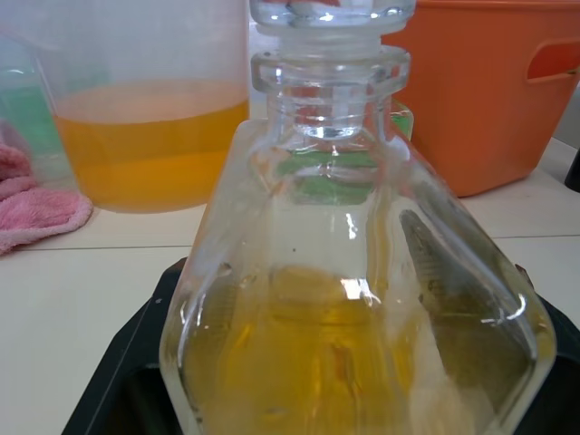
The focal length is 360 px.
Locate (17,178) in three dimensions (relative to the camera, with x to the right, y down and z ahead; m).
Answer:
(-0.217, -0.032, 0.284)

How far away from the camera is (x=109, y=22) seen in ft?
0.739

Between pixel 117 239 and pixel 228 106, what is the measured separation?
134mm

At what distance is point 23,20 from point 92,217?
5.51 inches

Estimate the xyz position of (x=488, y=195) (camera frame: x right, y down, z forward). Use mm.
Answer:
(184, -21, 327)

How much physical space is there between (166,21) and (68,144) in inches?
4.85

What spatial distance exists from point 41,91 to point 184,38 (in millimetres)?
134

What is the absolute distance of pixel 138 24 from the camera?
0.757ft

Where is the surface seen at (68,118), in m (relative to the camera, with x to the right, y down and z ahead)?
(-0.161, -0.072, 0.258)

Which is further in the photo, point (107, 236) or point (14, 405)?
point (107, 236)

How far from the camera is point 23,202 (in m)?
0.260

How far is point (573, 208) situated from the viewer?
30.3 centimetres

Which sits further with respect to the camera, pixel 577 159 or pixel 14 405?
pixel 577 159

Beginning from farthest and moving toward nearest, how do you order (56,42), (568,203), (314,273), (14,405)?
1. (568,203)
2. (56,42)
3. (14,405)
4. (314,273)

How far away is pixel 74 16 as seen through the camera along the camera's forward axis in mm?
219

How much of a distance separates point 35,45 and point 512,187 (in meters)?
0.399

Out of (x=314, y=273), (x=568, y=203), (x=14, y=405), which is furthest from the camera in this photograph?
(x=568, y=203)

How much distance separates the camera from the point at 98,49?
0.759 feet

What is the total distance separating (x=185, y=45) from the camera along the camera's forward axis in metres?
0.250

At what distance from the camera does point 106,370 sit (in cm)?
6.0

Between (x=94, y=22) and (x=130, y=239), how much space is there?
14.5 cm

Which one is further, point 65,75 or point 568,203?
point 568,203

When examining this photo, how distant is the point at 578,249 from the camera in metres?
0.254
